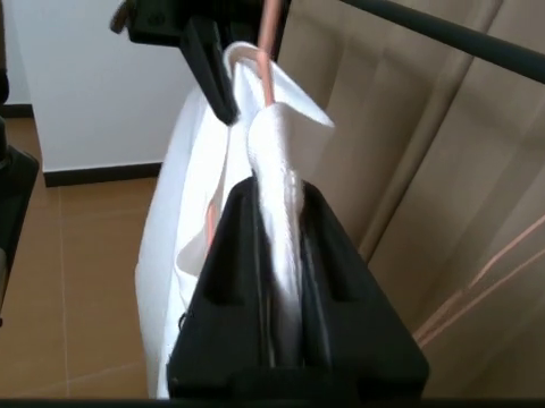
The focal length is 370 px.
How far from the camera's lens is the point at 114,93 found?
1.695 metres

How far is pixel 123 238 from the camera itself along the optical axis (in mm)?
1611

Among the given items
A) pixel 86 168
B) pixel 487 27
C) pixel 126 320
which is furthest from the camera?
pixel 86 168

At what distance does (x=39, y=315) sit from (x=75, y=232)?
16.99 inches

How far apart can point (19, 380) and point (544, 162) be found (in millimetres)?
1449

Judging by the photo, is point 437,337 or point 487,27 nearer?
point 487,27

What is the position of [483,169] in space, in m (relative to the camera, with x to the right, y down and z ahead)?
(0.397, -0.066, 0.714)

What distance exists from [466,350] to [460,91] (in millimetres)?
568

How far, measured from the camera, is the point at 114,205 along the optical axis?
1758 mm

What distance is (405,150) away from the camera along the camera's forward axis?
84.1cm

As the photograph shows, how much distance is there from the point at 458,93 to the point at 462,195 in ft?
0.658

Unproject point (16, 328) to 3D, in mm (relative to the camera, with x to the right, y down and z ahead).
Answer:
(-880, 428, 1180)

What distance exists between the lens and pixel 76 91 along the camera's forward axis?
5.325 feet

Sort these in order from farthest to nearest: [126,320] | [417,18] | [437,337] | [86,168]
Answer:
[86,168], [126,320], [437,337], [417,18]

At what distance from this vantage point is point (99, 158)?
184.3cm

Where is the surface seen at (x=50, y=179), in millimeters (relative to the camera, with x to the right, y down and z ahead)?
(-1115, -123, 1748)

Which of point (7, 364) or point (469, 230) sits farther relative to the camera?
point (7, 364)

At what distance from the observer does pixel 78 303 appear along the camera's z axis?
1.314 metres

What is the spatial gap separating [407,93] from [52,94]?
1534 mm

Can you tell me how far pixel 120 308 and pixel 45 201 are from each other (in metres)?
0.733

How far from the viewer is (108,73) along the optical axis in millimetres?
1633

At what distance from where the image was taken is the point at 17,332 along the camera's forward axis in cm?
116.9

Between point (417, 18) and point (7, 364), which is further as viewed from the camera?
point (7, 364)
